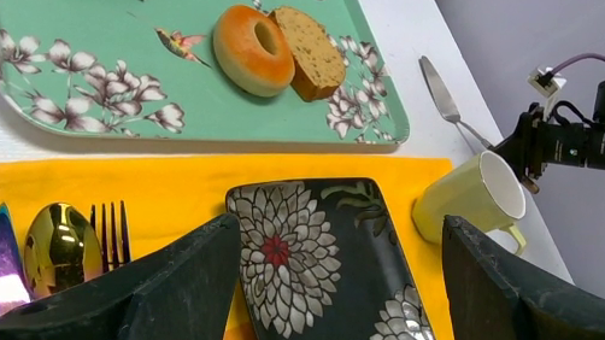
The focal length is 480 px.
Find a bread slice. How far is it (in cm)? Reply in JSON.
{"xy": [321, 71], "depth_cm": 53.3}
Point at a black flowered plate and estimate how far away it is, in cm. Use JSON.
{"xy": [334, 303], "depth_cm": 42.1}
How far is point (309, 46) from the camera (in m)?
0.539
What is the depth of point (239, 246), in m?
0.149
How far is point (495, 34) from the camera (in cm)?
93.5
